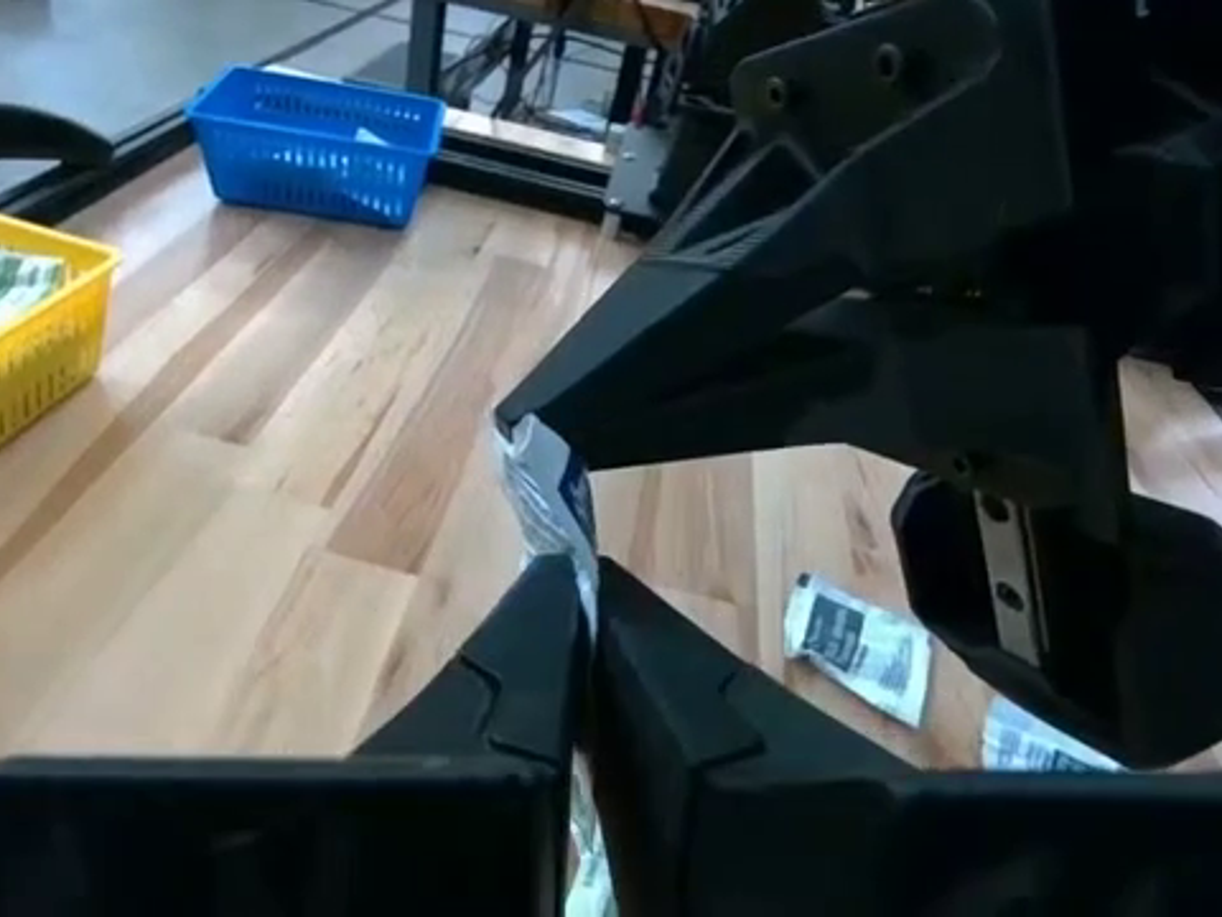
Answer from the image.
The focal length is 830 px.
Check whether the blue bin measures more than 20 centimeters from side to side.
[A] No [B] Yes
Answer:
A
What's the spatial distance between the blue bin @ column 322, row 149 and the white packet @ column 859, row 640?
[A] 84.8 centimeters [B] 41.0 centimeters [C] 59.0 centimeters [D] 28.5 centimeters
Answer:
B
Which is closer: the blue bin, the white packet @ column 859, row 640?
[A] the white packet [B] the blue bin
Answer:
A
